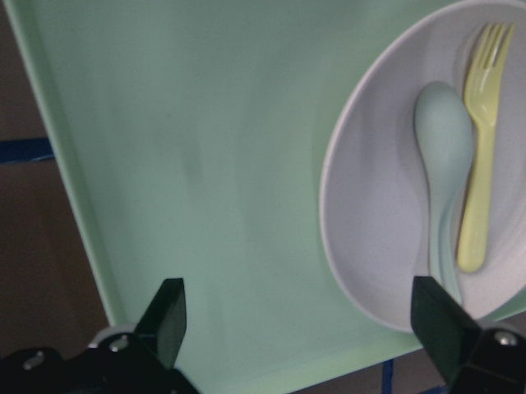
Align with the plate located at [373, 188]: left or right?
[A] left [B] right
B
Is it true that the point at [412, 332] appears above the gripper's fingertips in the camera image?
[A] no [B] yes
A
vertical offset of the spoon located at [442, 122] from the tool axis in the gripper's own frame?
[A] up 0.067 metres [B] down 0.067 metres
A
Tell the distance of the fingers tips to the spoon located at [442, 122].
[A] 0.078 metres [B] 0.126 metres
B
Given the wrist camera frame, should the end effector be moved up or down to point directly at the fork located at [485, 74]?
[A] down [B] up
B
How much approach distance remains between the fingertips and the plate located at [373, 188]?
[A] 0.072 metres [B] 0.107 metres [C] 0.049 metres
A
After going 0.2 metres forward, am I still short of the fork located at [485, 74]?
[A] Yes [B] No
B
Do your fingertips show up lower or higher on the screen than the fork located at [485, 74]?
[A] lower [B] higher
A
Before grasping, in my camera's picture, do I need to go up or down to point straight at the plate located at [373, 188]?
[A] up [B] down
A
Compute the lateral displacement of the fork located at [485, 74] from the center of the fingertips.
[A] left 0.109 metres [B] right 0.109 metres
B
